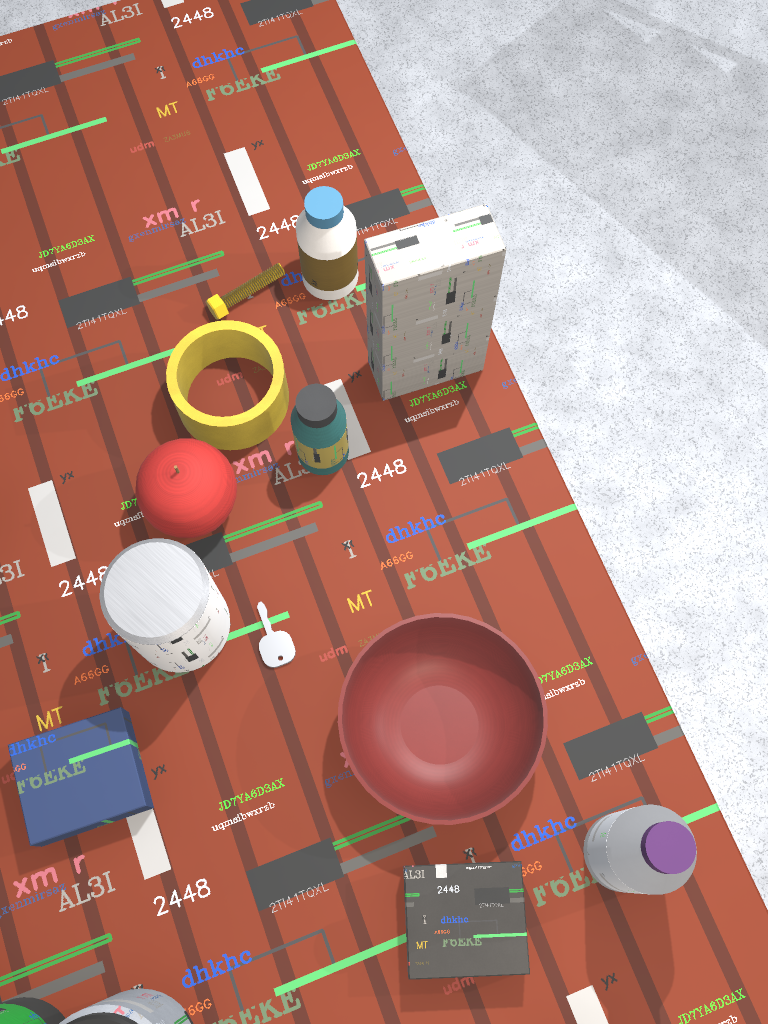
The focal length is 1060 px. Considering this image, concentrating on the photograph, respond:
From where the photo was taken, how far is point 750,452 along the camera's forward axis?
1.551 m

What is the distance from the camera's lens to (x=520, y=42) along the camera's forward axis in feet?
5.886

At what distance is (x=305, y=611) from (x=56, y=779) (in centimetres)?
21.6

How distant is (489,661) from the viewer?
30.90 inches

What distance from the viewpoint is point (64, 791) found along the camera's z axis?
74.7cm

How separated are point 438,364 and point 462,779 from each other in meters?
0.321

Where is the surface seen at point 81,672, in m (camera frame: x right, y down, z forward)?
(-0.229, 0.122, 0.803)

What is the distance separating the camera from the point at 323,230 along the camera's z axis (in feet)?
2.704

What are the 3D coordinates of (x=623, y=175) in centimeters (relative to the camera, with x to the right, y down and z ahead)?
(38.6, -54.2, 170.7)

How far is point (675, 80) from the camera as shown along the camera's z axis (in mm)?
1768

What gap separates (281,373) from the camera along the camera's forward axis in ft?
2.725

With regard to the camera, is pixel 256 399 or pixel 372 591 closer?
pixel 372 591

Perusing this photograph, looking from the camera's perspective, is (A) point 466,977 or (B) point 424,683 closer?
(A) point 466,977

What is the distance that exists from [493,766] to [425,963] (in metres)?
0.141

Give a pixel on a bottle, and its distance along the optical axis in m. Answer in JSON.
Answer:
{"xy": [327, 245], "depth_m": 0.833}

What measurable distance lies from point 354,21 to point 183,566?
1403mm

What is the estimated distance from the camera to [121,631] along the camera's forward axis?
2.305 feet
